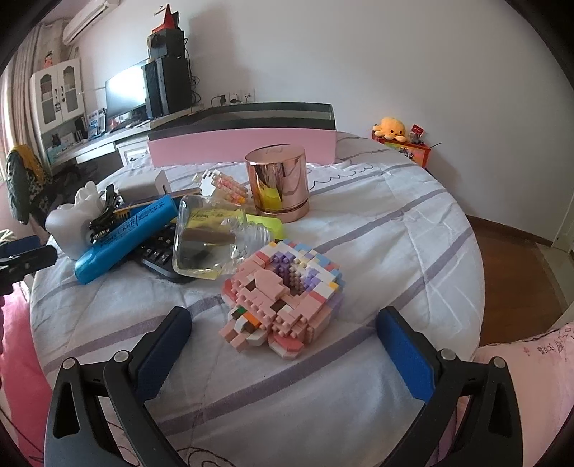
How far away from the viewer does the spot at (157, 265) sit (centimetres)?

Around 12.2 cm

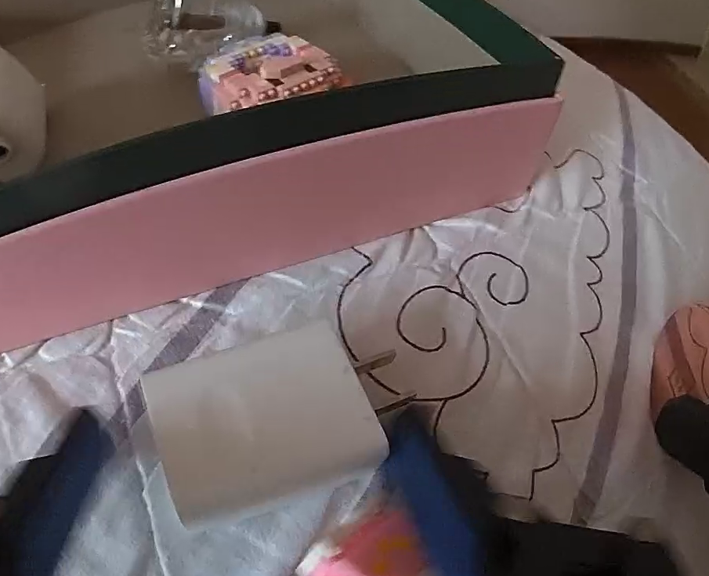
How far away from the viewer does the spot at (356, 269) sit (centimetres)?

Around 14.8 cm

